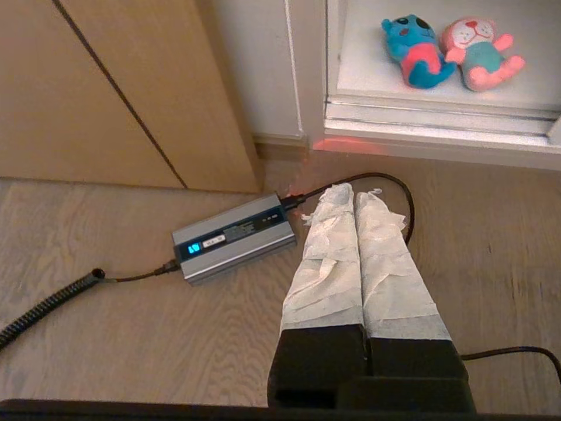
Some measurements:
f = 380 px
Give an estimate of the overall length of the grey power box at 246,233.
21.6 centimetres.
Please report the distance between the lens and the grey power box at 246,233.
73.0 centimetres.
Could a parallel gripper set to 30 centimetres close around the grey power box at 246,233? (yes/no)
Yes.
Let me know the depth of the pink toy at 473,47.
77.8 centimetres.
